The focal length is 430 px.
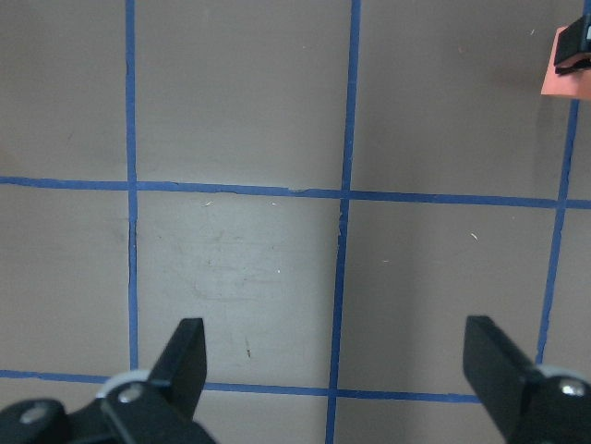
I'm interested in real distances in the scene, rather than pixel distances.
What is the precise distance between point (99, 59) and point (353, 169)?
0.301 metres

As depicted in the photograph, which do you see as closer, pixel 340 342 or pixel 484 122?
pixel 484 122

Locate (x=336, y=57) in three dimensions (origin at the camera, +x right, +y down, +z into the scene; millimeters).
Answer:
(36, -174, 461)

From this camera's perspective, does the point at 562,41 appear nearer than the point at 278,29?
Yes

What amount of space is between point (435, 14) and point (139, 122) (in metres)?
0.338

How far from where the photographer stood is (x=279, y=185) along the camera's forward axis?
1.584 ft

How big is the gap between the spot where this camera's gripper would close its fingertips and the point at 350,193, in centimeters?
33.3

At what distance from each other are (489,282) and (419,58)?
0.261m

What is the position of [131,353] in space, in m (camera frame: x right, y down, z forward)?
(-0.205, 0.159, 0.517)

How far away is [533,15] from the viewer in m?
0.450

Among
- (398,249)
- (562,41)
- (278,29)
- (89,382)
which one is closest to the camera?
(562,41)

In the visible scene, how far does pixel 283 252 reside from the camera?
0.494 metres

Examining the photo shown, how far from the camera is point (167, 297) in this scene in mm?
506

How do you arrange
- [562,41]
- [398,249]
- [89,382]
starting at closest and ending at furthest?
[562,41], [398,249], [89,382]

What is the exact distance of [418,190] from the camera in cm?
48.0

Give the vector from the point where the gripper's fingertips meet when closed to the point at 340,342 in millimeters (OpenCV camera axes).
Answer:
(32, 105, 350)

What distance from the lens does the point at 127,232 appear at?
19.49 inches

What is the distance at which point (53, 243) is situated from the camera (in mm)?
499

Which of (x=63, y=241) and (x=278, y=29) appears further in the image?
(x=63, y=241)

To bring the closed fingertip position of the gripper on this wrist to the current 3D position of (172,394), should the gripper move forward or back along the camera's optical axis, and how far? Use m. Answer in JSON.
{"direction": "back", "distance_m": 0.049}

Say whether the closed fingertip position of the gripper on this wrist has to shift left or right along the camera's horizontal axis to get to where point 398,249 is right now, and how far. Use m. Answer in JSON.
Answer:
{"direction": "right", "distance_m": 0.097}

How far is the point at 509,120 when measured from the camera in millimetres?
466

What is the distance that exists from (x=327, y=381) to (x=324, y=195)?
0.222 metres

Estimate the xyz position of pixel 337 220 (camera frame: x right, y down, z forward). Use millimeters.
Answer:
(39, 0, 487)

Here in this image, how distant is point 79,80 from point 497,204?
480mm

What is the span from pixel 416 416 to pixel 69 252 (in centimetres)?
45.5

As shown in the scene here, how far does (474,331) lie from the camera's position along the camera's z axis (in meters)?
0.136
